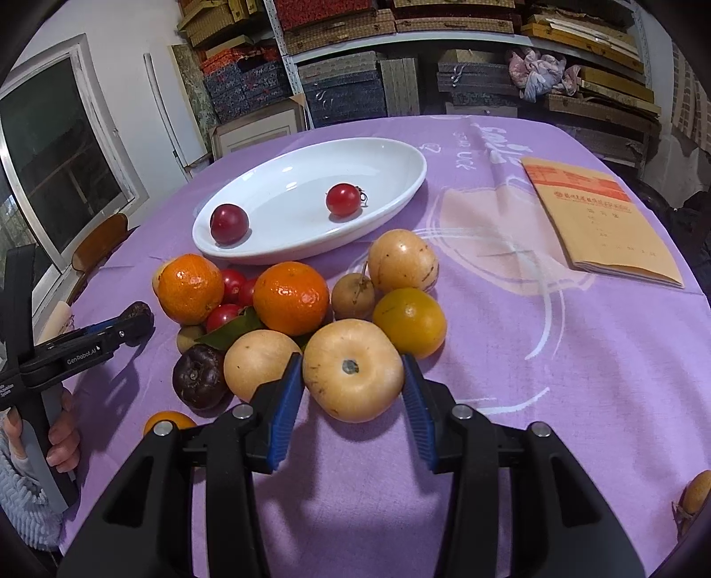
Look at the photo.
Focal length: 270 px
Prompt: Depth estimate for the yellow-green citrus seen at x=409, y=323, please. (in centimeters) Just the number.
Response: 12.5

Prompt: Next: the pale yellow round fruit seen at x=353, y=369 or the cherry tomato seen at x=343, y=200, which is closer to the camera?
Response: pale yellow round fruit

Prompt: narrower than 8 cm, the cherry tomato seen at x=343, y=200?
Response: yes

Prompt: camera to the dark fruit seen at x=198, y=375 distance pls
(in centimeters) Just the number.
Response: 13.9

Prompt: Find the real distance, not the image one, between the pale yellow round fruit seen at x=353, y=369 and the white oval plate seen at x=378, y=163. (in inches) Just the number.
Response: 10.8

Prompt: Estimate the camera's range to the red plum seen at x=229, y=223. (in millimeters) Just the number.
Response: 233

